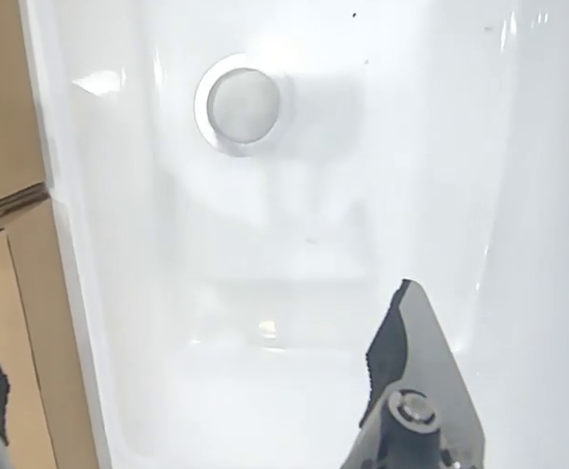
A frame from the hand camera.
- Pixel 38,464 is how far from pixel 509,243 (centimetres)? Just the number.
= 36.5
- From pixel 123,219, how far is pixel 364,207 (centimetres)? Just the number.
= 13.7
- Say whether pixel 38,464 sits closer to the lens than pixel 364,207 does.
= no
- Is pixel 392,110 located more distant from the camera compared to pixel 160,364?
= no
